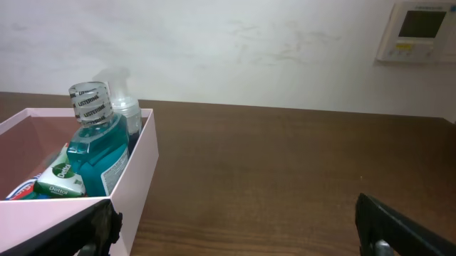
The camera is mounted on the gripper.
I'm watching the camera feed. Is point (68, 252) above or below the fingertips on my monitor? below
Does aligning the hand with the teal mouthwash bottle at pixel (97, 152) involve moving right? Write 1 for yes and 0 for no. 0
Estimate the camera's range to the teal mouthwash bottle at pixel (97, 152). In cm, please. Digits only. 21.9
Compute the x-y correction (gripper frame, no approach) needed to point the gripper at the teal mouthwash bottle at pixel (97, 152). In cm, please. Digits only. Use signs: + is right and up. [-12.3, -4.2]
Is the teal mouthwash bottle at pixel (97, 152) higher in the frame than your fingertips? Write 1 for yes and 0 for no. 1
